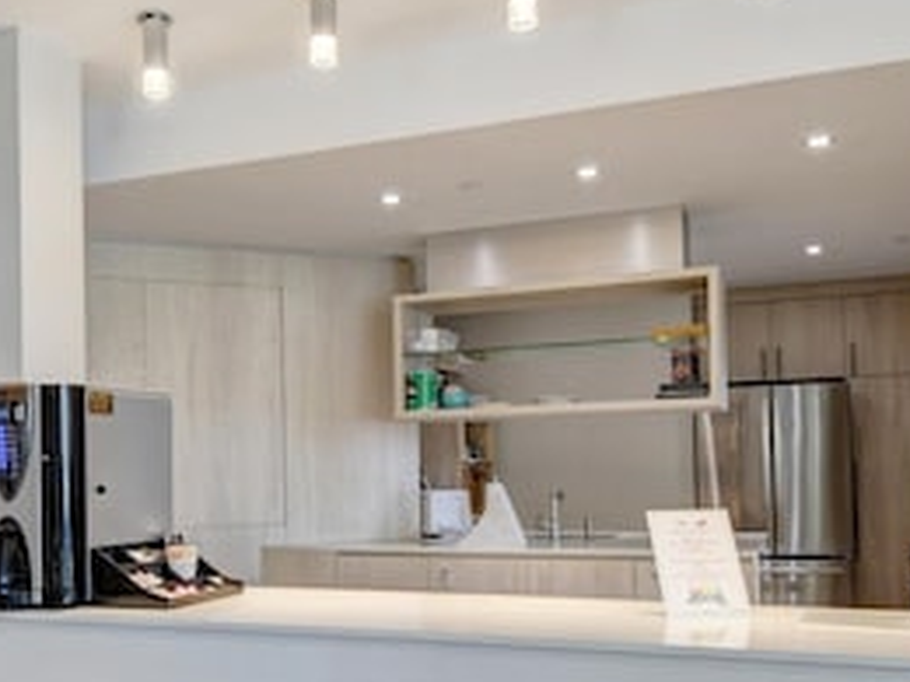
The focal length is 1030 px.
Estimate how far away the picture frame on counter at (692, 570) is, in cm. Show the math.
Endpoints: (699, 509), (699, 619)
Actual span ≈ 26.3 cm
Span in pixels = 619 − 509 = 110 px
Depth = focal length × actual span / span in pixels = 1030 × 26.3 / 110 = 246.3 cm
